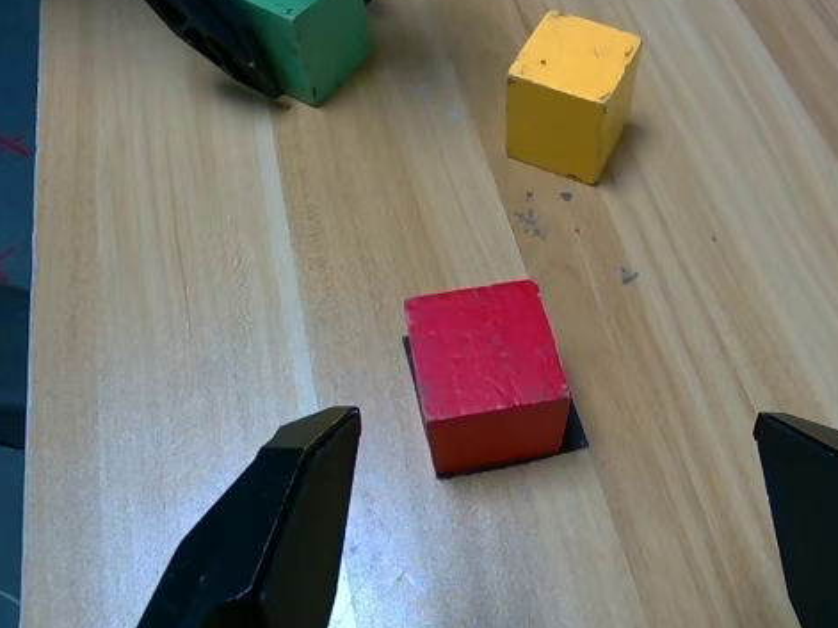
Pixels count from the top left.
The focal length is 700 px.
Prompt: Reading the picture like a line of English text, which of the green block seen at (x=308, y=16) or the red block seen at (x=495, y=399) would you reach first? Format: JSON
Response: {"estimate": "the green block"}

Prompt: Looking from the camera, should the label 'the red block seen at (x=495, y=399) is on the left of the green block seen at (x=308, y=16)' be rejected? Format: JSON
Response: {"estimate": "yes"}

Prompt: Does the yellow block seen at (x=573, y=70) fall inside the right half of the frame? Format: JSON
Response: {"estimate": "yes"}

